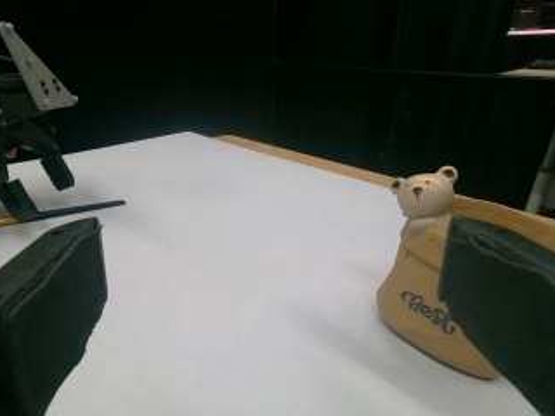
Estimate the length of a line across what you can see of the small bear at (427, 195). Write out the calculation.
Real size ≈ 2.9 cm
Edge pixels: (422, 173), (434, 226)
Size in pixels = √((434 - 422)² + (226 - 173)²) = 54 px
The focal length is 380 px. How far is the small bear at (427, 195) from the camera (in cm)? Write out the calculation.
Depth = focal length · real size / size in pixels = 380 · 2.9 / 54 = 20.4 cm
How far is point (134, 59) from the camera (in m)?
1.25
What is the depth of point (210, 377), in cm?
20.8
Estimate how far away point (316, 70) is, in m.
1.36
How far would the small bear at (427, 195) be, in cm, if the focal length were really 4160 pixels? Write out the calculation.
Depth = focal length · real size / size in pixels = 4160 · 2.9 / 54 = 223.4 cm
